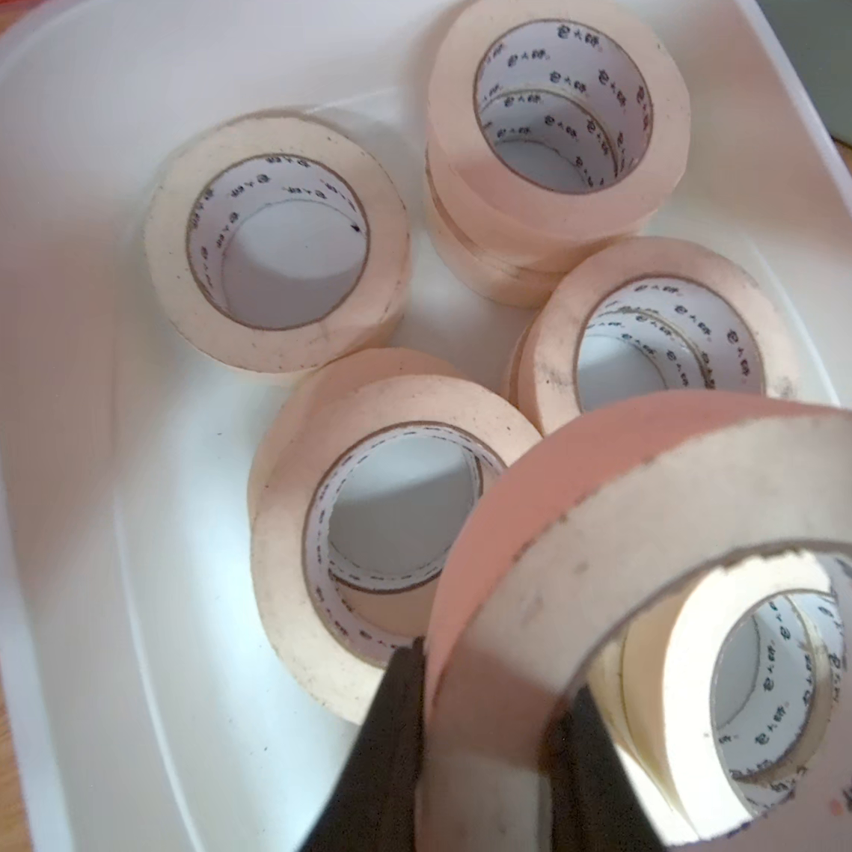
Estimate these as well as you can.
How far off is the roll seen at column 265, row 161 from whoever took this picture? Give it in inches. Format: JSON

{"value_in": 9.2}

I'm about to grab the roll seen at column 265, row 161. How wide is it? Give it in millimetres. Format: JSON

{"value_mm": 112}

